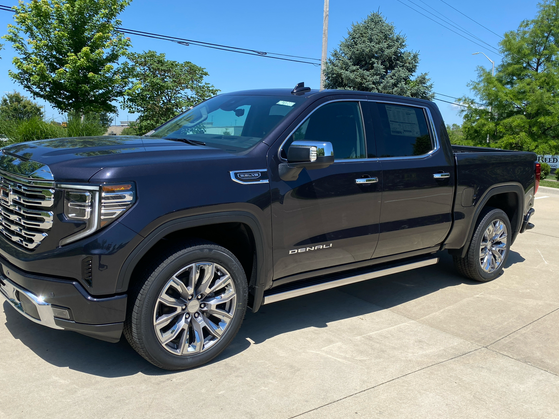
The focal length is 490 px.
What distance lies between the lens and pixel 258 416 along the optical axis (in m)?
2.93

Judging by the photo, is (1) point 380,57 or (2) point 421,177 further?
(1) point 380,57

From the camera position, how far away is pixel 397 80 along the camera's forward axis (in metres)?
22.8

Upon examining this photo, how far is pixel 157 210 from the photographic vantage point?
3.03m

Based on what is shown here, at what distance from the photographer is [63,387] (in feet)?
10.2

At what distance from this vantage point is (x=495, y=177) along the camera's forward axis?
5.64 metres

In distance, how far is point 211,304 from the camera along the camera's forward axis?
3.41 meters

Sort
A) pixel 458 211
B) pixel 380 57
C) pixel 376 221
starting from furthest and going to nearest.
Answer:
pixel 380 57 → pixel 458 211 → pixel 376 221

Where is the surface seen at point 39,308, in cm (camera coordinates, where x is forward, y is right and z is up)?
(299, -148, -61)

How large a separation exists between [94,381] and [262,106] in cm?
250

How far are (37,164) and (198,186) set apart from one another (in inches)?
40.8

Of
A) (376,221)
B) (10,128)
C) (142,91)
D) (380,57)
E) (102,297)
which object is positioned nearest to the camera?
(102,297)

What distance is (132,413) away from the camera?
2.87 m

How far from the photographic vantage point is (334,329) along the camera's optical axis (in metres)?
4.31

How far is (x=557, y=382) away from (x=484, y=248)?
7.89ft

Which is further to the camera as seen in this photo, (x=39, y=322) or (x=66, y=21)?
(x=66, y=21)

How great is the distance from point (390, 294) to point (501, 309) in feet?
3.59

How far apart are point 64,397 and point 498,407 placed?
2712 mm

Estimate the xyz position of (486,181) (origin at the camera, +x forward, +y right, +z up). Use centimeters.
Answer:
(552, 230, 31)

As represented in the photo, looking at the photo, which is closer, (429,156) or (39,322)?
(39,322)

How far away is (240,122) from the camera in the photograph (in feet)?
13.7

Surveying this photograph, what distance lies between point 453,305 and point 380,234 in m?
1.35

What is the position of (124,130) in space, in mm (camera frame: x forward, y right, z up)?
(40946, -13172, 6683)
